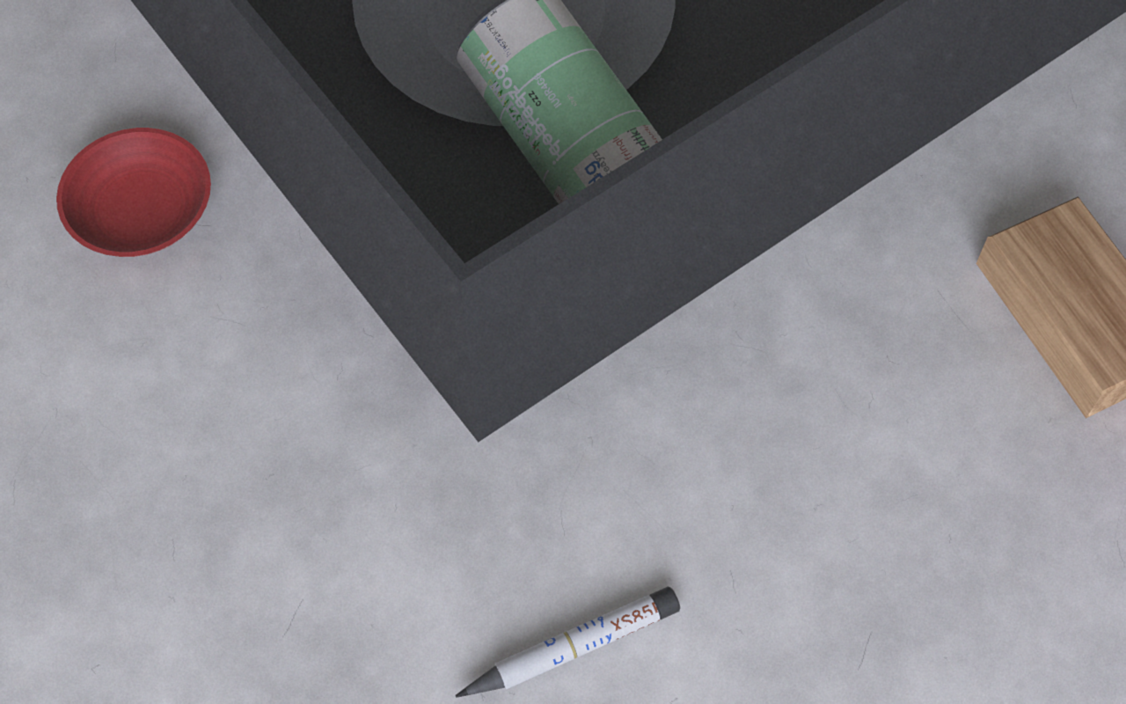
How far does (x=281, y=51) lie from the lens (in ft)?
2.54

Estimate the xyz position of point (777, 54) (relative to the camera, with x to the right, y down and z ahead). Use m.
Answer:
(0.128, -0.178, 0.982)

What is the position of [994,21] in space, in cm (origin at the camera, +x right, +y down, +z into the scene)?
(23.1, -17.7, 87.9)

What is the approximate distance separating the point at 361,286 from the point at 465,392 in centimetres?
11.0

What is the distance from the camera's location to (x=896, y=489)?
2.807ft

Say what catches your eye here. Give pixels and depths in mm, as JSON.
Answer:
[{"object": "bowl", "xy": [133, 192], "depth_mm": 935}, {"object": "can", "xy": [553, 93], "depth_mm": 871}]

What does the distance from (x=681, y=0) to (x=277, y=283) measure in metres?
0.30

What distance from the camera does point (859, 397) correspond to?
0.88 metres

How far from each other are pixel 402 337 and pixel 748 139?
218 millimetres

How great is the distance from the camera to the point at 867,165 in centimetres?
92.1

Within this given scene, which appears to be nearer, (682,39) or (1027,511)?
(1027,511)

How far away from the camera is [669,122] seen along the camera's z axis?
3.147 feet

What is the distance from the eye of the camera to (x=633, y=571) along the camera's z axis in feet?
2.74

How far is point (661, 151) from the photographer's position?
2.456 feet

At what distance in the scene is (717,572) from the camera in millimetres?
835

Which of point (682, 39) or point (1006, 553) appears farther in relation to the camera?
point (682, 39)

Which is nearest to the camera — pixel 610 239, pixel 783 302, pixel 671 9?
pixel 610 239

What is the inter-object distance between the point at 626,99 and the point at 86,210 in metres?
0.31
